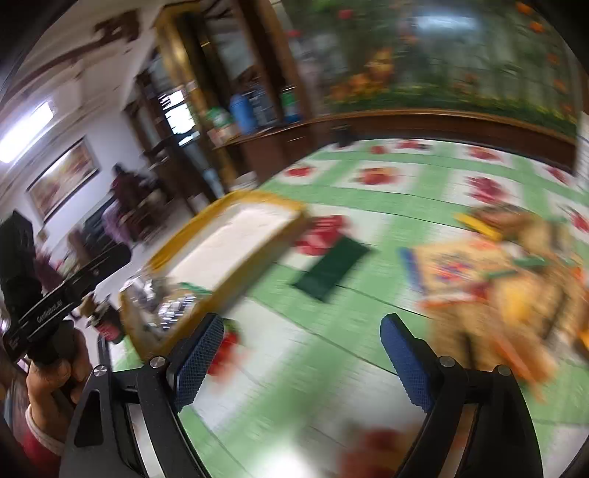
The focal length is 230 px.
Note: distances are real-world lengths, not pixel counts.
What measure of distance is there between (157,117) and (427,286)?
4083 mm

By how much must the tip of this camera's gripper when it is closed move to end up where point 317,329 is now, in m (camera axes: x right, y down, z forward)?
(0.015, 0.034, 0.069)

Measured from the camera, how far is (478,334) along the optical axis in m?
0.120

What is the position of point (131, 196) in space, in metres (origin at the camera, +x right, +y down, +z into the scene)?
(-2.267, -0.753, 2.348)

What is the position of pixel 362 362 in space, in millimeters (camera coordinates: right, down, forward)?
(49, 87, 161)

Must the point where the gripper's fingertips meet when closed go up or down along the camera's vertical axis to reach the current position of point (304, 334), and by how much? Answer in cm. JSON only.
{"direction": "down", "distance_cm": 3.8}

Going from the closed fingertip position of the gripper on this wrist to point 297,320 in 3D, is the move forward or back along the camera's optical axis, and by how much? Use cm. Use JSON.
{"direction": "forward", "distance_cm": 8.3}

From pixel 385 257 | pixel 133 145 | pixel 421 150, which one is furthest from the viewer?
pixel 133 145

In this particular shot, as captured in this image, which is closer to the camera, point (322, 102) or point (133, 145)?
point (322, 102)

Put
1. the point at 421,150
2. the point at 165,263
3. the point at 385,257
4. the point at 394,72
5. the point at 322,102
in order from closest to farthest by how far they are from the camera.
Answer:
the point at 385,257 < the point at 165,263 < the point at 421,150 < the point at 394,72 < the point at 322,102

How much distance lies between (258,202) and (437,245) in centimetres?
29.3

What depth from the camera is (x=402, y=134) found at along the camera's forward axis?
1.035 meters

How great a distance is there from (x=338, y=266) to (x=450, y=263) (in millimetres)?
118

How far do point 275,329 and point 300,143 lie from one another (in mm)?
1462

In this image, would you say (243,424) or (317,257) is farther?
(317,257)

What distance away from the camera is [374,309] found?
194mm

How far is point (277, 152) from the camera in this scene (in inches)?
57.57

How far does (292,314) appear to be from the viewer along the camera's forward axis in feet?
0.721

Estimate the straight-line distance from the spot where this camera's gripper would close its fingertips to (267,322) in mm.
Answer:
103

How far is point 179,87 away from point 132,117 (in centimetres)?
303.6

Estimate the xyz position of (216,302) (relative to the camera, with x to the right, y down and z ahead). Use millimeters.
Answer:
(-92, 53, 230)

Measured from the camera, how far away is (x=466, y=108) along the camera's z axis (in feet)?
2.370

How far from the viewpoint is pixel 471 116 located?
0.702 meters

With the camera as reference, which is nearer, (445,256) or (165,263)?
(445,256)

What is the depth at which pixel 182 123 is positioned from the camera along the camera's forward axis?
12.341ft

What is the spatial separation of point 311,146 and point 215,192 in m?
0.751

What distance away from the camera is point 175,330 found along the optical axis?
0.667 ft
